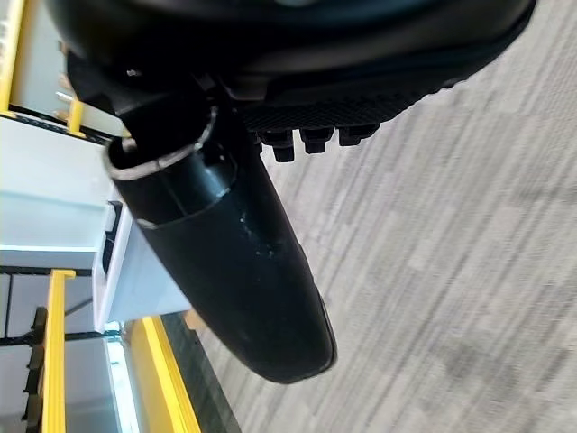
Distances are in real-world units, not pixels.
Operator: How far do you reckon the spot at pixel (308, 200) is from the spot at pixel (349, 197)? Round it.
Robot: About 16 cm
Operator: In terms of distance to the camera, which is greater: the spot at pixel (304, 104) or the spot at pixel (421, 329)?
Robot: The spot at pixel (421, 329)
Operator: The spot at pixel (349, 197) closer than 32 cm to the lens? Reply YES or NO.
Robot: NO
